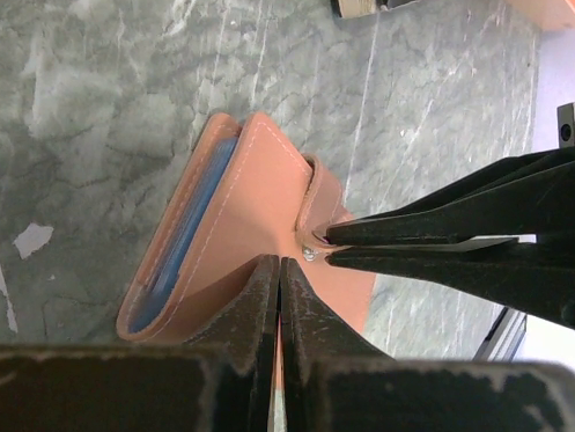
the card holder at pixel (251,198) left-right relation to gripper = Left
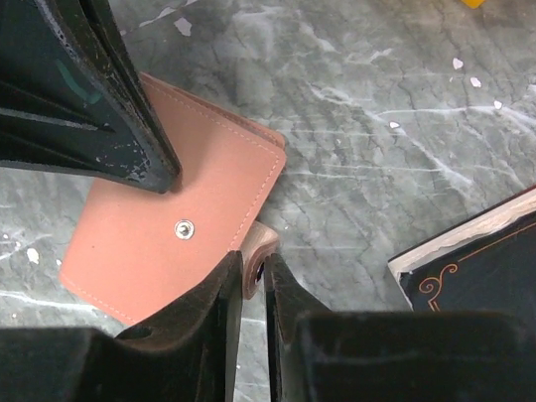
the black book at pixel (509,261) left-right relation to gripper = Right
